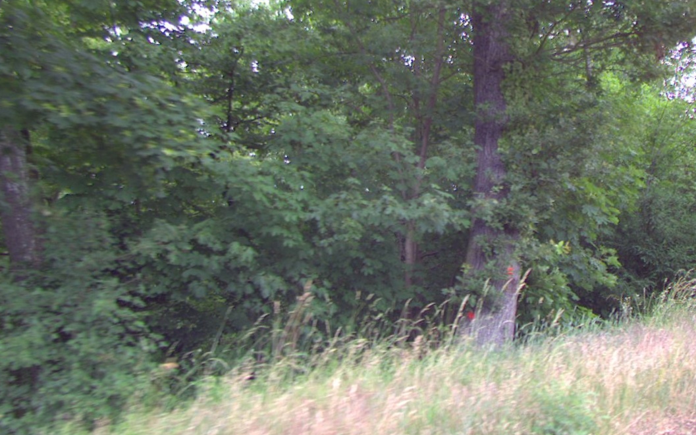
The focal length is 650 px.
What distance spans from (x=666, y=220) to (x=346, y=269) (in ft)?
21.8

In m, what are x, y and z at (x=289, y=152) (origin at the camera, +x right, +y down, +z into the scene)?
(-0.81, -0.89, 9.41)

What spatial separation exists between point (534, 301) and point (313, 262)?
140 inches

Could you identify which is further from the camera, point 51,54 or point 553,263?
point 553,263

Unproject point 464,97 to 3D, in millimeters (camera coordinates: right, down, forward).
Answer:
(1932, -1891, 10659)

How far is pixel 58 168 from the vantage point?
6.34 m

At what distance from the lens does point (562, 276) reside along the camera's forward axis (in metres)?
9.11

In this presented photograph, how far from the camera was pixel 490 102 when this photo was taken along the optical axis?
28.6ft

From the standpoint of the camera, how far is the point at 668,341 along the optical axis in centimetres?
614

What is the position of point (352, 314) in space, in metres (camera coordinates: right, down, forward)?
(0.08, 1.35, 9.42)

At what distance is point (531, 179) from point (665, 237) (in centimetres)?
469

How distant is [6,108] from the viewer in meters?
4.91

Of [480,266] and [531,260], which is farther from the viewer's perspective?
[531,260]

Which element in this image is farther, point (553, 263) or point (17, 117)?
point (553, 263)

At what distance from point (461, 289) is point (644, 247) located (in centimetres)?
510

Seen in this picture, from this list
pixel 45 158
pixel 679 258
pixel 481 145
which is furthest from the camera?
pixel 679 258

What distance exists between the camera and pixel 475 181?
30.1ft

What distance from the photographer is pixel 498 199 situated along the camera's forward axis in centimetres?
856

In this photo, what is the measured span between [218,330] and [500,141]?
5958 mm

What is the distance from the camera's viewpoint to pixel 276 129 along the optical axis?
9543mm

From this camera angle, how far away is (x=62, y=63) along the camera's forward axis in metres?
4.99

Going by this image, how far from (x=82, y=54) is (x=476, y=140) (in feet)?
18.0

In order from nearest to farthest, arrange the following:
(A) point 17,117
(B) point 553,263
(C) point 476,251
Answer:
1. (A) point 17,117
2. (C) point 476,251
3. (B) point 553,263
